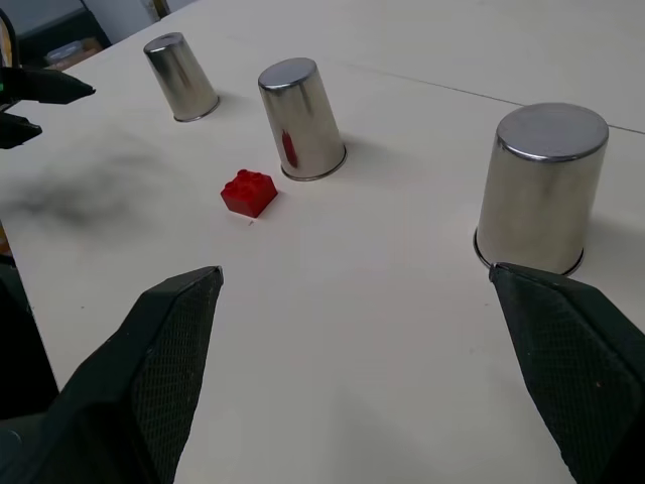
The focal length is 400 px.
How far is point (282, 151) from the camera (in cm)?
31.1
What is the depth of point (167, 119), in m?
0.470
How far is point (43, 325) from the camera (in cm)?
28.8
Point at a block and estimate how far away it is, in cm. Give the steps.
Location: (247, 196)
Endpoints: (231, 211), (264, 174)
Size in pixels = √((264 − 231)² + (211 − 174)²) = 50 px
Actual size ≈ 4.0 cm
Distance from the camera = focal length × actual size / size in pixels = 400 × 4.0 / 50 = 32.0 cm
